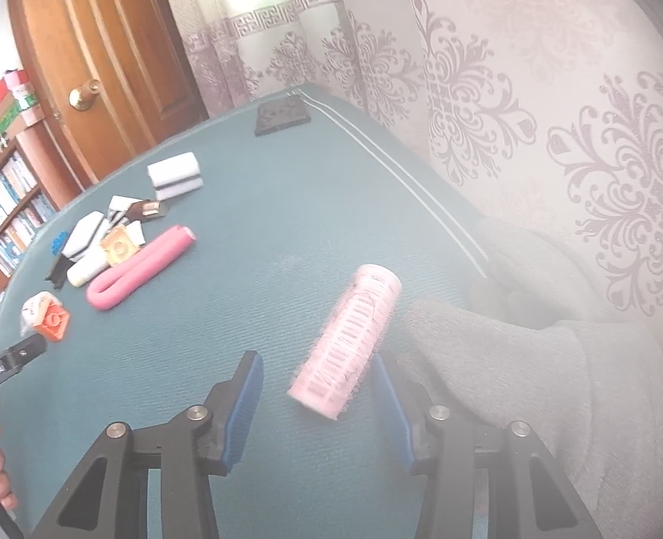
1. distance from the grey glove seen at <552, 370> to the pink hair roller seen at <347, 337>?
Approximately 0.079 m.
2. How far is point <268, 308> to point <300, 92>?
roughly 0.470 m
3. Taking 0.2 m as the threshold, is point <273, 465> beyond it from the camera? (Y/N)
N.
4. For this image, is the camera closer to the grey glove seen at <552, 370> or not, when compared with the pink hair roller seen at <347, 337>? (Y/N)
Y.
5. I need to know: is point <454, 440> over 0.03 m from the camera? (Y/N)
Y.
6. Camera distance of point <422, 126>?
I'd estimate 0.243 m.
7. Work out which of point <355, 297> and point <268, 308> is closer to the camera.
Point <355, 297> is nearer the lens.
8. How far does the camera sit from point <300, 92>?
Depth: 0.464 m.
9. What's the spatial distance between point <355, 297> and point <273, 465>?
Roughly 0.086 m.
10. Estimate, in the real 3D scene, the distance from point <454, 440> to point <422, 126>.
About 0.266 m, straight-line.
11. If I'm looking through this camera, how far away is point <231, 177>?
0.276 m or so.
